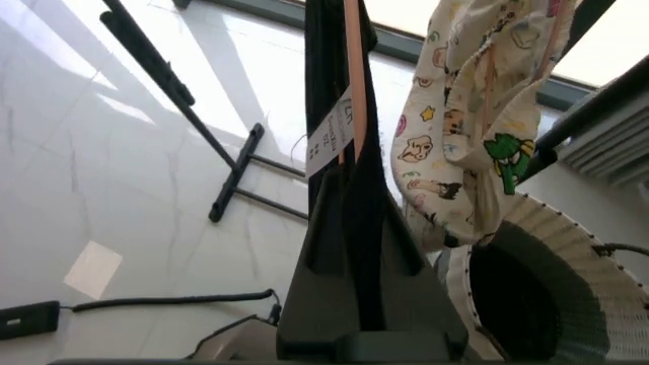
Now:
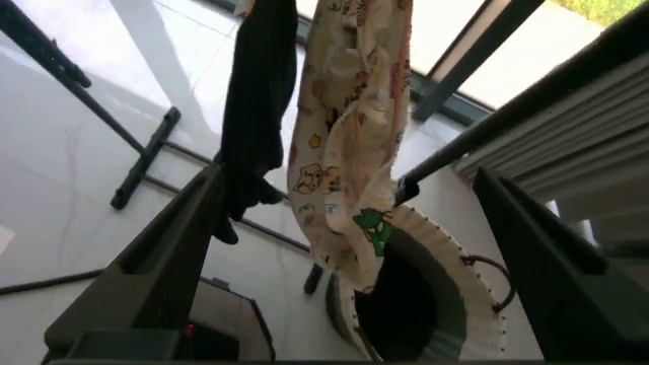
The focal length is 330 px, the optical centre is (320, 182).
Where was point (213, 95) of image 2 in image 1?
[293, 108]
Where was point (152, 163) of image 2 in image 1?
[242, 177]
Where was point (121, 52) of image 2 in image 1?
[208, 80]
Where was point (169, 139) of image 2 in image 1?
[256, 153]
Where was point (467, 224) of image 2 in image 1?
[580, 218]
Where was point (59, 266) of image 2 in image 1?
[168, 277]
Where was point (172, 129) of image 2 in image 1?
[258, 143]
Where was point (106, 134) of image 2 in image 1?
[201, 154]
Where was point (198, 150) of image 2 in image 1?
[283, 161]
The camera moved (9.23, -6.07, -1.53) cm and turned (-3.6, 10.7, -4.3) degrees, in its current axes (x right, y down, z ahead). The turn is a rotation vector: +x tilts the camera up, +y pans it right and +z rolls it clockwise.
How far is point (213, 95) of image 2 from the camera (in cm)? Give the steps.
In image 1: (293, 108)
Lens distortion: small
Corrected for the turn = (293, 108) rotated by (3.6, -10.7, 4.3) degrees = (235, 79)
Shift in x = 235 - 213 = 22 px
Pixels from centre = 235 - 320 = -85 px
Depth = (focal length * move right - pixels from centre * move ahead) / shift = (330 * 9.23 - (-85) * (-1.53)) / 22 = (3045.9 - 130.05) / 22 = 2915.85 / 22 = 132.5 cm
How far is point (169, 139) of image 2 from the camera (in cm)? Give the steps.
In image 1: (256, 153)
Lens distortion: small
Corrected for the turn = (256, 153) rotated by (3.6, -10.7, 4.3) degrees = (191, 122)
Shift in x = 191 - 169 = 22 px
Pixels from centre = 191 - 320 = -129 px
Depth = (focal length * move right - pixels from centre * move ahead) / shift = (330 * 9.23 - (-129) * (-1.53)) / 22 = (3045.9 - 197.37) / 22 = 2848.53 / 22 = 129.5 cm
